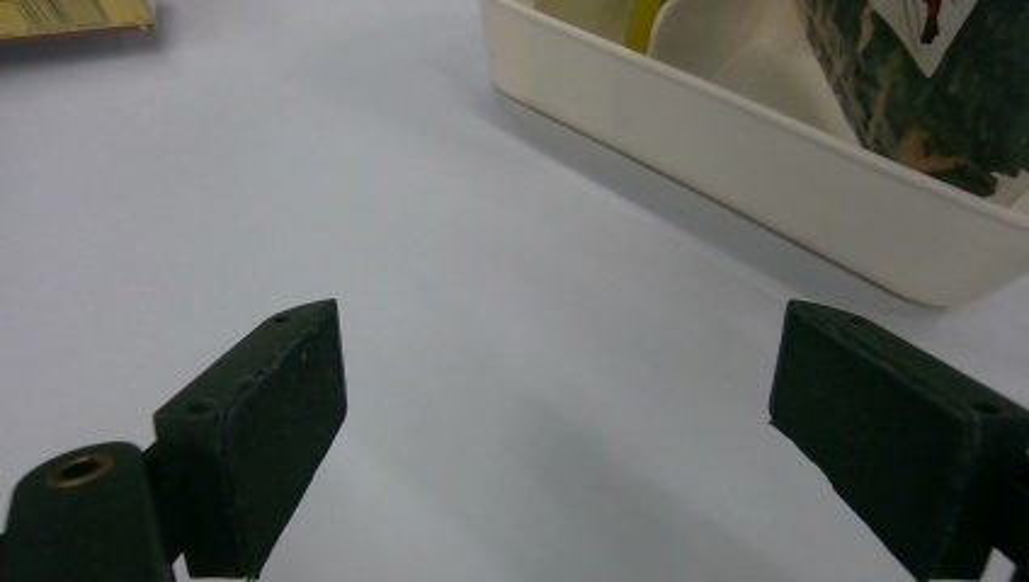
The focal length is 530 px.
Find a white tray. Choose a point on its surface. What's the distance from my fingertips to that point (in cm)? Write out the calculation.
Where the fingertips would meet: pixel (554, 321), depth ≈ 11.2 cm
White tray: pixel (930, 241), depth ≈ 15.7 cm
Forward = object depth − fingertip depth = 15.7 − 11.2 = 4.5 cm
Right of the fingertips ≈ 11.7 cm
Down from the fingertips ≈ -2.1 cm
Straight-line distance = √(forward² + right² + down²) = √(4.5² + 11.7² + (-2.1)²) = 12.7 cm
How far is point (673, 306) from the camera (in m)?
0.179
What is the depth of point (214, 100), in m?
0.240
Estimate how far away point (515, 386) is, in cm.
16.0
